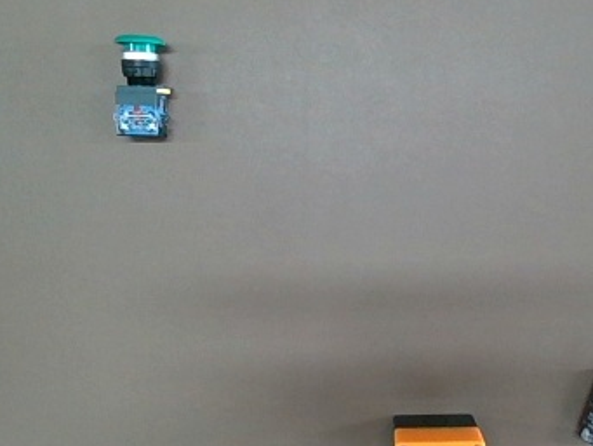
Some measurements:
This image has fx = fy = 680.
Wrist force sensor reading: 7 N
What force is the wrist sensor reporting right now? The wrist force sensor is reporting 7 N.
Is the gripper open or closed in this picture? I can't tell, because no gripper fingers can be clearly made out in the photo.
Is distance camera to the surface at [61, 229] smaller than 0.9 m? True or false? True
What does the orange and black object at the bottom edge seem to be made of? Probably plastic
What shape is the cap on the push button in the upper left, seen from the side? Like a flattened mushroom
